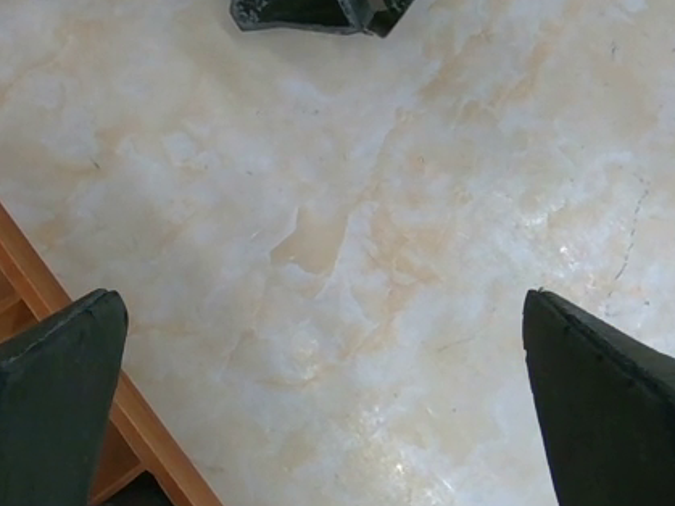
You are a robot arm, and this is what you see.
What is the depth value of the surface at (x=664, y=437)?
The estimated depth of the surface at (x=664, y=437) from the camera is 3.6 inches.

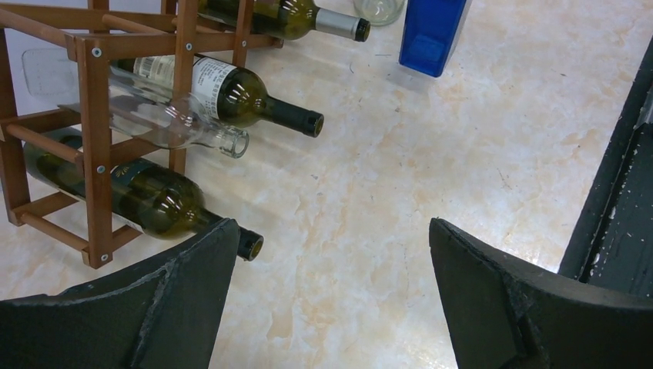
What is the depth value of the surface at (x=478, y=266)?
The estimated depth of the surface at (x=478, y=266) from the camera is 3.9 inches.

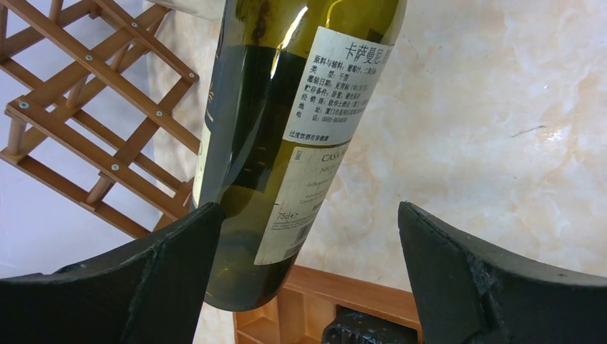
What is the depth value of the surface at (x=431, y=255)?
The estimated depth of the surface at (x=431, y=255) from the camera is 4.3 inches.

